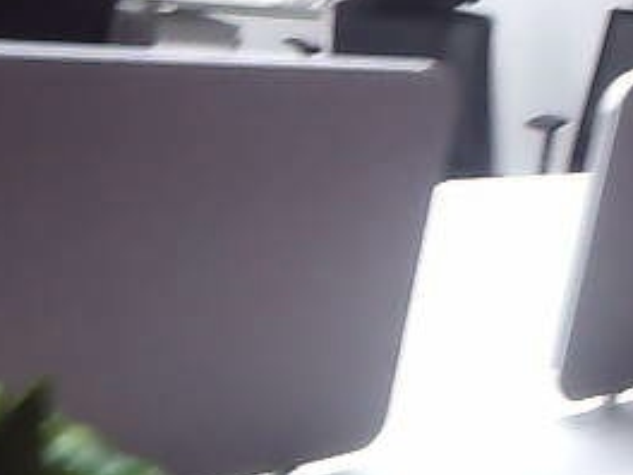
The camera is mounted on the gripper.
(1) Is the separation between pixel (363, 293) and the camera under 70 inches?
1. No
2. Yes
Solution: 2
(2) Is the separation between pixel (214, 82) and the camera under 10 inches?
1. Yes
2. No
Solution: 2
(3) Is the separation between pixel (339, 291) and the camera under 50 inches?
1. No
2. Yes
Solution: 2
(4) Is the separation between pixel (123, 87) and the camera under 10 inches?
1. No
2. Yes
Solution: 1
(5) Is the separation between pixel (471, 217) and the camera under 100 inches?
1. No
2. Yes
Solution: 2
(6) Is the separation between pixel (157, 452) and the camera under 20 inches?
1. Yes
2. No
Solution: 2
